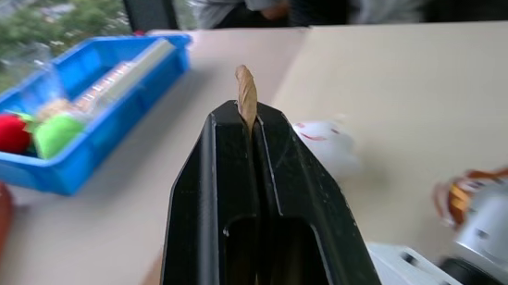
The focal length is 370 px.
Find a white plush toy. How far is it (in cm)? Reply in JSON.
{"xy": [326, 140], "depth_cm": 34.3}
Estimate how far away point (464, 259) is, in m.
0.22
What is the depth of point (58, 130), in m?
0.44
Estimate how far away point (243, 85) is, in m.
0.09
